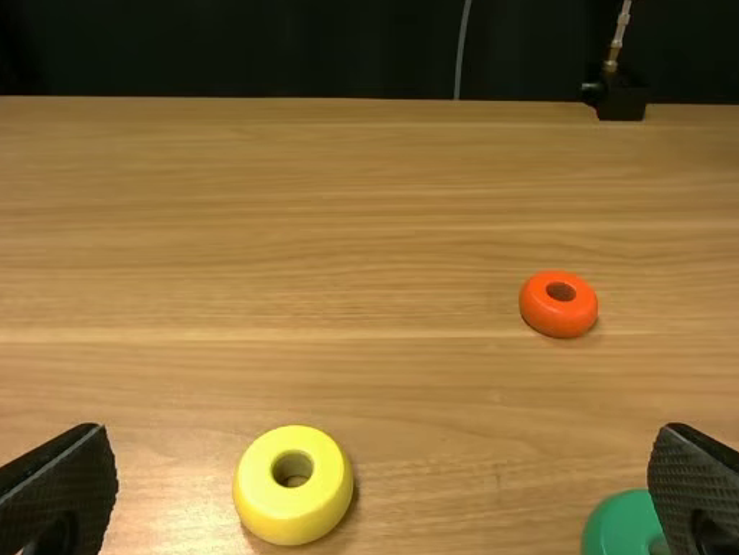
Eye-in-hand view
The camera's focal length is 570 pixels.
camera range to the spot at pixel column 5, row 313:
32 centimeters
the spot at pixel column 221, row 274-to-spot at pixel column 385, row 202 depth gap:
7 centimeters
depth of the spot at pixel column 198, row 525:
23 centimeters
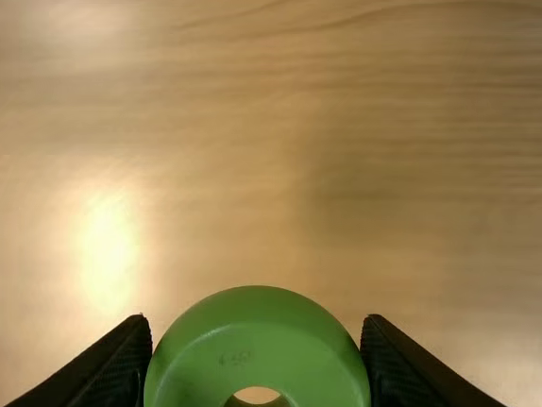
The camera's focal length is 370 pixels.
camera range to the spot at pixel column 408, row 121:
17 centimeters
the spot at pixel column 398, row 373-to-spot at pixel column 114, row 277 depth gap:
12 centimeters
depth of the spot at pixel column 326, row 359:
8 centimeters
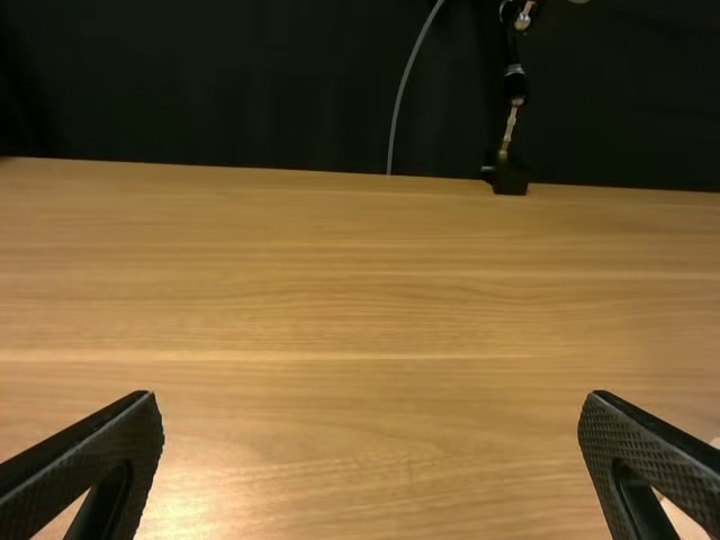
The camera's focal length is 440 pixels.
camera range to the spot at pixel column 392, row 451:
26 centimeters
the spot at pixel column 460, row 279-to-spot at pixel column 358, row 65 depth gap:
20 centimeters
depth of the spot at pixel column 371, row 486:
24 centimeters
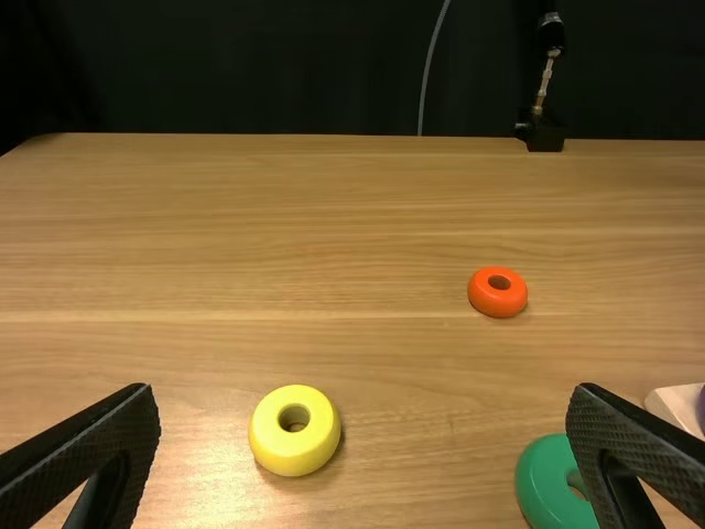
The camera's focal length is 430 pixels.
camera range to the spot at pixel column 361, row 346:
29 centimeters
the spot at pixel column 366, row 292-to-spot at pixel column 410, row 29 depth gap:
26 centimeters
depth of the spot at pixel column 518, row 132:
59 centimeters
